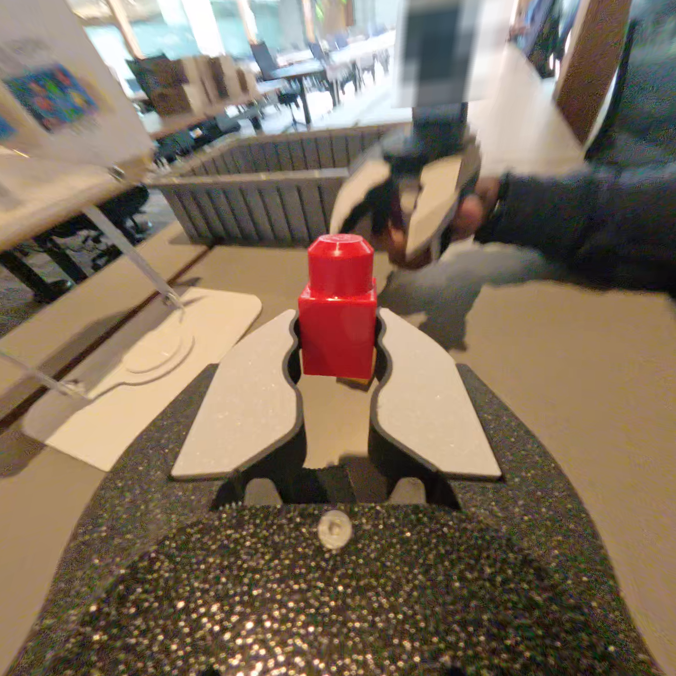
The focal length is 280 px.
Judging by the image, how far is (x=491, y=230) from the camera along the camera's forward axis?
0.938 ft

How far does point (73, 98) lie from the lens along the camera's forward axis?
0.785 ft

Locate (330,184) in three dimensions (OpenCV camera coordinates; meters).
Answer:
(-0.010, -0.203, 0.375)

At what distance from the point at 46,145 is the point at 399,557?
371 mm

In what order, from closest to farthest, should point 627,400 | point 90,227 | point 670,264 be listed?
point 627,400
point 670,264
point 90,227

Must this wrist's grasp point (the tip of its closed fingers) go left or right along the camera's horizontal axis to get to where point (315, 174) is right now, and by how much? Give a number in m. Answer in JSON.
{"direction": "left", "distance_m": 0.028}

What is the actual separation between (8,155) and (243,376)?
302 mm

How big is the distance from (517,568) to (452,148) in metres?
0.26

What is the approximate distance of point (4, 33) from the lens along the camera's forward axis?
20.6 centimetres

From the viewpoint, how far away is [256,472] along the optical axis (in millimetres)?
66

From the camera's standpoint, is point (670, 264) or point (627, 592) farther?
point (670, 264)

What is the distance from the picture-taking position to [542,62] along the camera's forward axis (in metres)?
2.24

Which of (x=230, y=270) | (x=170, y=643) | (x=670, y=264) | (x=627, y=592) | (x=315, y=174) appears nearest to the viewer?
(x=170, y=643)

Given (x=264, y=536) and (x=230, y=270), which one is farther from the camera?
(x=230, y=270)

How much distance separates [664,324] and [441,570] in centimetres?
35.0

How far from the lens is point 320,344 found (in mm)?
121

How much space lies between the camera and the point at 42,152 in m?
0.23

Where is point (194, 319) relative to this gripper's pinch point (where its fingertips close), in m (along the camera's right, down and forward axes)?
(-0.176, -0.016, 0.199)

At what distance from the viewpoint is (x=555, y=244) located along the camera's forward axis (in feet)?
0.93

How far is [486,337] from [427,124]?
7.79 inches

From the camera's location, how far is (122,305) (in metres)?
0.41

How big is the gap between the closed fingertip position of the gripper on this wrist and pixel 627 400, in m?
0.23

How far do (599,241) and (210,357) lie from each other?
40.3 cm

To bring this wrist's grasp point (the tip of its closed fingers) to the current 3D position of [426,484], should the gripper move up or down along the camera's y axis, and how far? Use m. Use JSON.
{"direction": "down", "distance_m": 0.037}

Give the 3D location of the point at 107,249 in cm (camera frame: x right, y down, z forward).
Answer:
(-154.4, -59.2, 190.4)

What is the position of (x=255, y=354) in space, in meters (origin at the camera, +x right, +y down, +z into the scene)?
(-0.030, 0.006, 0.104)
